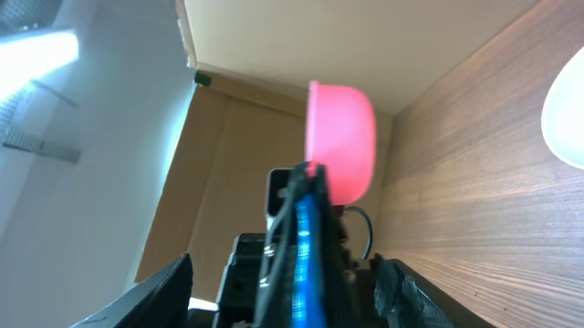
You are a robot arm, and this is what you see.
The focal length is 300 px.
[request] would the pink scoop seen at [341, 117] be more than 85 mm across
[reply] No.
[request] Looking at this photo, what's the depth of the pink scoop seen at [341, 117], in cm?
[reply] Close to 14.9 cm.
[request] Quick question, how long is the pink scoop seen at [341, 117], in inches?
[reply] Best guess, 2.5 in.
